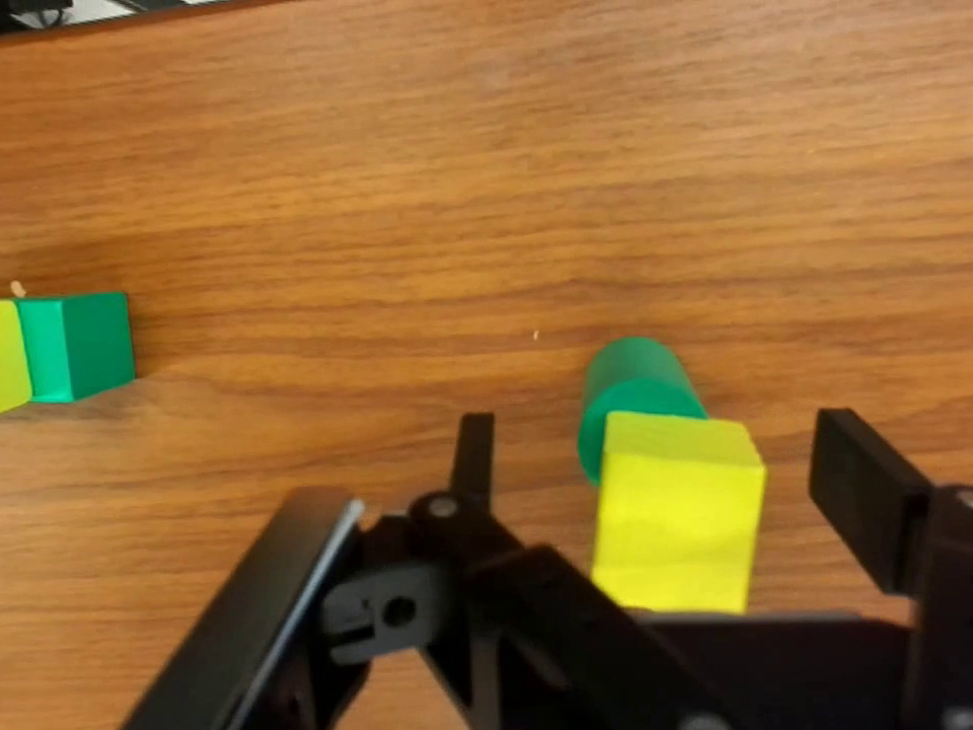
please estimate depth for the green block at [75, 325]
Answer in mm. Around 212 millimeters.
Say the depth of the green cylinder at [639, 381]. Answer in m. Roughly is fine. I'd say 0.17 meters.
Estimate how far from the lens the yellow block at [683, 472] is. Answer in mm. It's roughly 141 millimeters from the lens.
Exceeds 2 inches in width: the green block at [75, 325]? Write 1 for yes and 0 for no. 0
